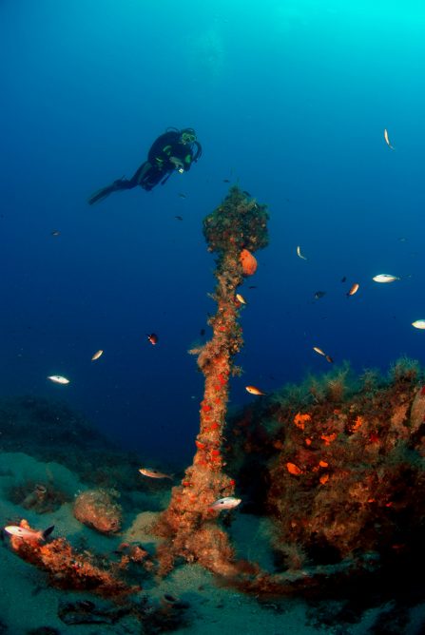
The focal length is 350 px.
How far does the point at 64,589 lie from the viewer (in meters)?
4.22

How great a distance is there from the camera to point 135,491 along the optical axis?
843 cm

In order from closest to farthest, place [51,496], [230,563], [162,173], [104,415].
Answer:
1. [230,563]
2. [51,496]
3. [162,173]
4. [104,415]

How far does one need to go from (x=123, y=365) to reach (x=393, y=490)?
54281 millimetres

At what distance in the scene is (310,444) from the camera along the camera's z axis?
5633mm

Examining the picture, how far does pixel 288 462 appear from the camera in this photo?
5859 millimetres

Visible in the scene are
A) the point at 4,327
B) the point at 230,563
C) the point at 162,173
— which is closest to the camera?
the point at 230,563

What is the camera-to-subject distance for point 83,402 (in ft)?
115

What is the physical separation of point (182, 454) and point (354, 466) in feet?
58.4

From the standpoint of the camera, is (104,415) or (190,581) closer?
(190,581)

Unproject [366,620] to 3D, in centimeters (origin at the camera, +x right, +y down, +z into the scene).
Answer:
(156, 307, 355)

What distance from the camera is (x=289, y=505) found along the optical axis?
5.44 metres

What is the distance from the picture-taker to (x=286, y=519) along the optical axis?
5348 mm

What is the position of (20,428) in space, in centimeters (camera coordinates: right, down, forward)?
(-668, 385, 1222)

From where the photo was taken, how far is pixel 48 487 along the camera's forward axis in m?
6.93

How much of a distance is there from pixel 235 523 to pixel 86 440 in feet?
29.7

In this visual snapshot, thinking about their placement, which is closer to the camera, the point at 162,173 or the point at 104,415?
the point at 162,173

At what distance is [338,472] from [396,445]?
0.88 m

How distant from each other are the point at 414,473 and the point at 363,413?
3.42 ft

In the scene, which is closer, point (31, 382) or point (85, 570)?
point (85, 570)

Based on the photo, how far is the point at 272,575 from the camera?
14.1 feet

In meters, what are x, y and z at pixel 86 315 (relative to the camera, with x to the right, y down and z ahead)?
(-27.65, -0.52, 77.38)

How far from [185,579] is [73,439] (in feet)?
30.0
